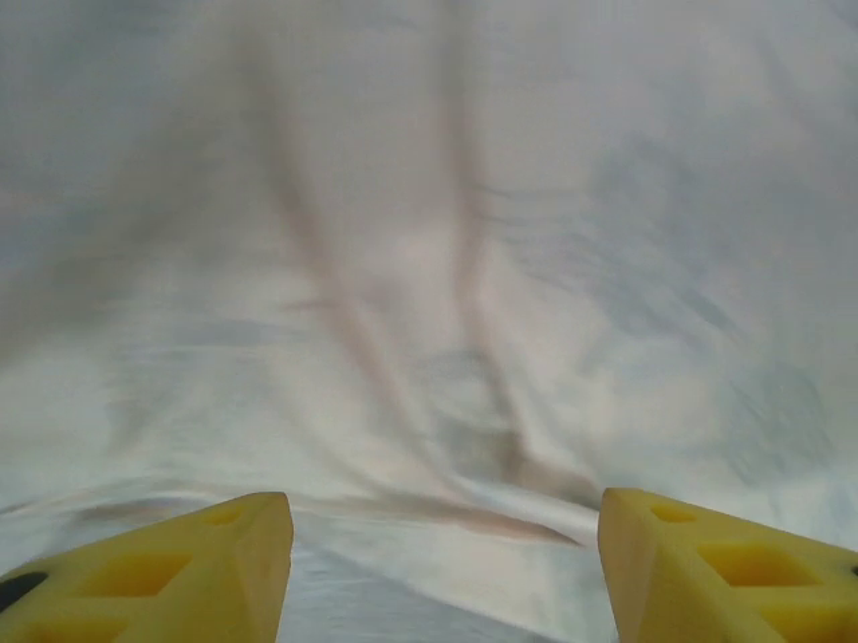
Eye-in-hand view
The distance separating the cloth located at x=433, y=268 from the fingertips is thirteen centimetres.
